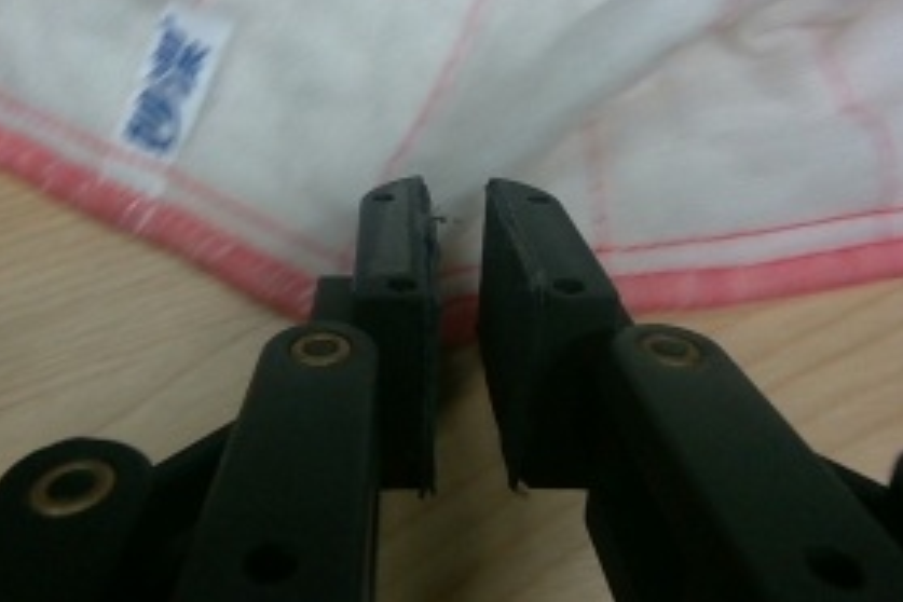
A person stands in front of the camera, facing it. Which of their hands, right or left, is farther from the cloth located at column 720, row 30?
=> right
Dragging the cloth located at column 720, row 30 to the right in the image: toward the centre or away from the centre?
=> away from the centre
